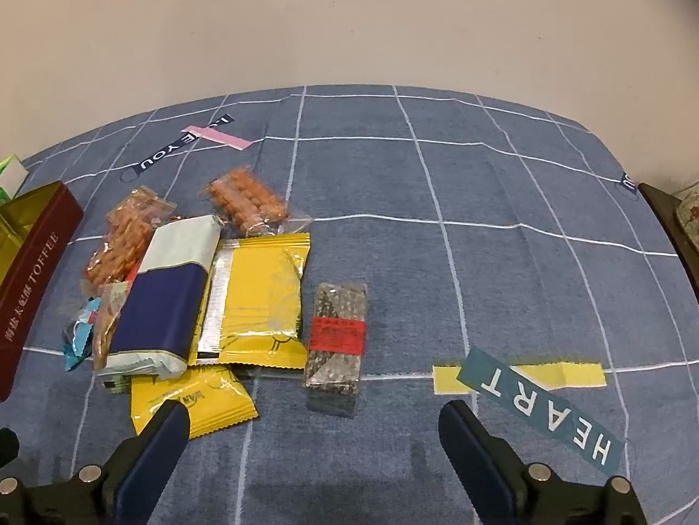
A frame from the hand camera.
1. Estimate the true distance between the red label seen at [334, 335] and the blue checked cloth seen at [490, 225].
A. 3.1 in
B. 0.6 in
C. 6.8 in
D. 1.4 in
C
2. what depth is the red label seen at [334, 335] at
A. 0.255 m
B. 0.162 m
B
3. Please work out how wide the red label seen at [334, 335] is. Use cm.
1.7 cm
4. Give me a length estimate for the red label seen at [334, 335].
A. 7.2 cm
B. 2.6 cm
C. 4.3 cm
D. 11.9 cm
B
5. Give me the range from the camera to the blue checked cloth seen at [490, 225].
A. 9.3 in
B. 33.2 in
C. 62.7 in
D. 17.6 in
A
